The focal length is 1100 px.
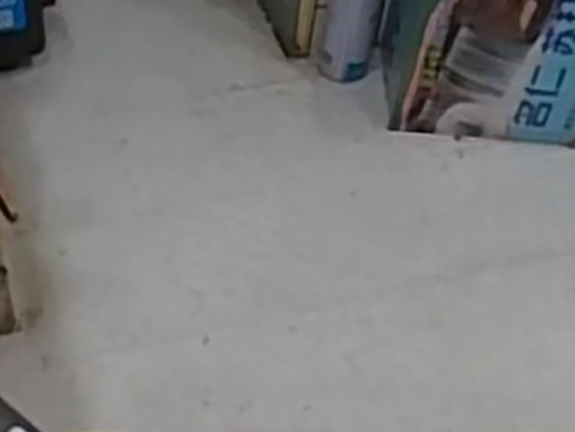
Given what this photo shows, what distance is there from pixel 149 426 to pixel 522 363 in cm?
41.3

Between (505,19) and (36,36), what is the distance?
1.984ft

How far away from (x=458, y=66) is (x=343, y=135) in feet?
0.58

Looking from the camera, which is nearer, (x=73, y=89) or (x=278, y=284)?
(x=278, y=284)

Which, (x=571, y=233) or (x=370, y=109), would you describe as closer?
(x=571, y=233)

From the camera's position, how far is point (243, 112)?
57.40 inches

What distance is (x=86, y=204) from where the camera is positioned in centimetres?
132.4

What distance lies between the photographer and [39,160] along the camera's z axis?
135.0 cm

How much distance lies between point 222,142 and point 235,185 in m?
0.09

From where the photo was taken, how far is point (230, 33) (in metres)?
1.58

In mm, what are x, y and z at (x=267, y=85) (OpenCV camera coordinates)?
(-28, -178, 1489)

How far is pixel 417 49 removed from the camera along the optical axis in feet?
4.38

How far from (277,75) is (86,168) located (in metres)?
0.30

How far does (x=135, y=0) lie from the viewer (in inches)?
62.73

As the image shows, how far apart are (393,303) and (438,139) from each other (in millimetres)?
285

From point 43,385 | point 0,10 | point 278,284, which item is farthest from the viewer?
point 0,10

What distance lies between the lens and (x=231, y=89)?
147.6cm

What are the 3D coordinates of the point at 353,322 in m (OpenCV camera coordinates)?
(0.071, 0.116, 1.221)

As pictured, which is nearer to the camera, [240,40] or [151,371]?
[151,371]

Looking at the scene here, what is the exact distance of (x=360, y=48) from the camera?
1481mm

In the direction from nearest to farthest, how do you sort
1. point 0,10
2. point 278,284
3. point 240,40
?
point 278,284
point 0,10
point 240,40

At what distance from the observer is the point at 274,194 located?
4.411ft

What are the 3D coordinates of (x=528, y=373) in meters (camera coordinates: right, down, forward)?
(0.257, 0.169, 1.210)
